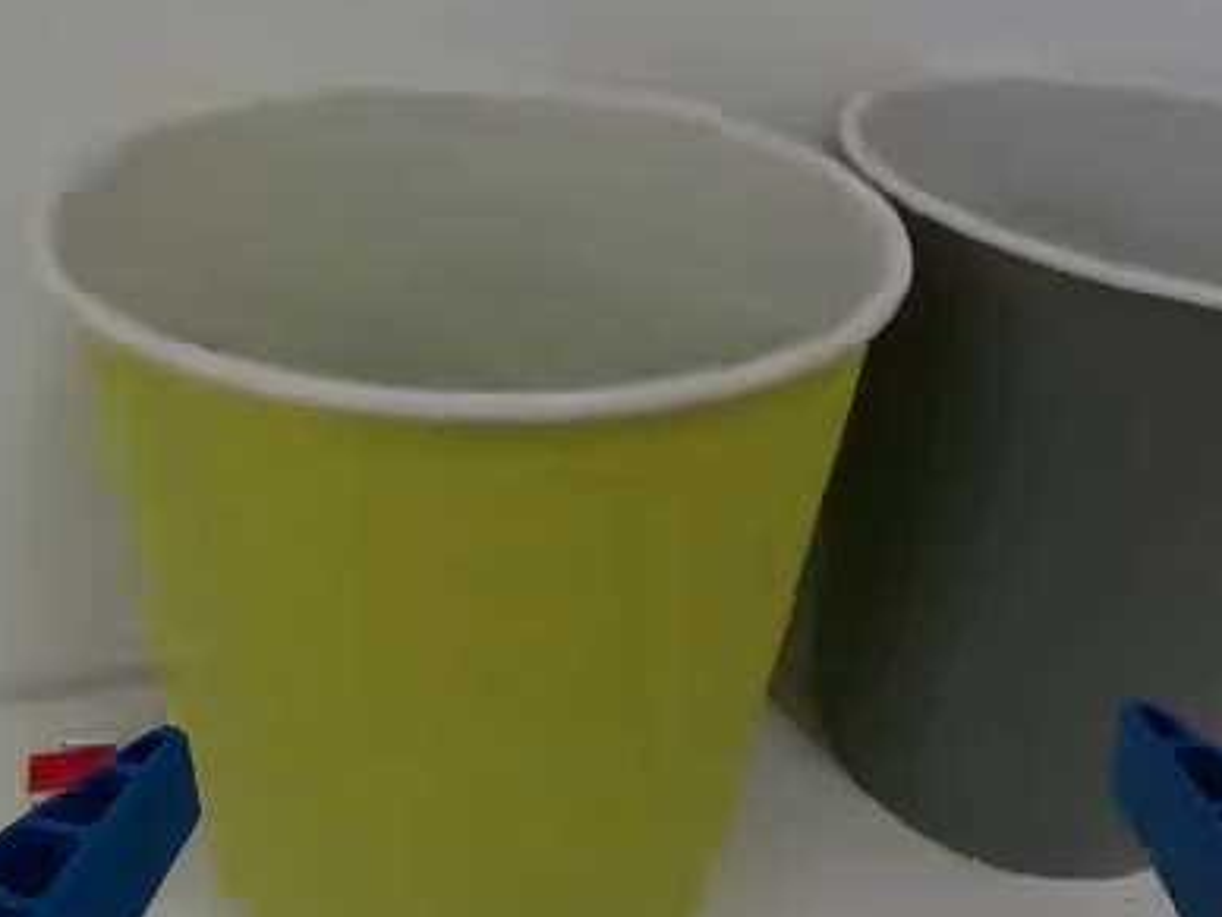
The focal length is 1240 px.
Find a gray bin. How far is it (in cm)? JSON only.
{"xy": [1144, 490], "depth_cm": 33.2}
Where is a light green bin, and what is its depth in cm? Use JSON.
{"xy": [483, 647], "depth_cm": 25.8}
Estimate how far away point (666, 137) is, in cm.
38.2
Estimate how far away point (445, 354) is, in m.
0.41
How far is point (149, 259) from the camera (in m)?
0.32
